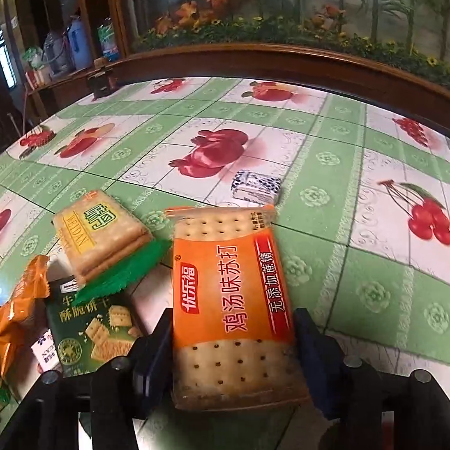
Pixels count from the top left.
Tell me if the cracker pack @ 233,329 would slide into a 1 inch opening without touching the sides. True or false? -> False.
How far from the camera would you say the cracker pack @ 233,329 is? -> ~4 inches.
